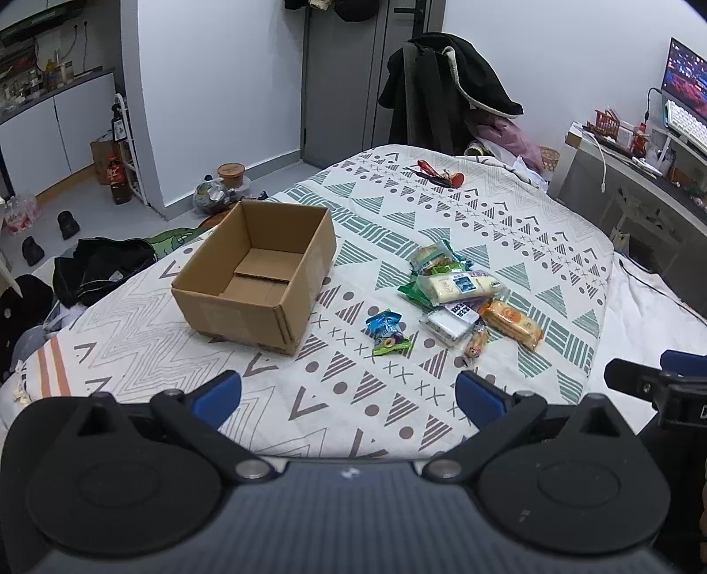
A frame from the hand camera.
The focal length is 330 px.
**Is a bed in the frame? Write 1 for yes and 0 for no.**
1

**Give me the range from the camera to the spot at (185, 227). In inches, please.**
52.3 inches

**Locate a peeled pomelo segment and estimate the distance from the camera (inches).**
I can't find the peeled pomelo segment in this picture.

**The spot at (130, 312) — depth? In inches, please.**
16.6 inches

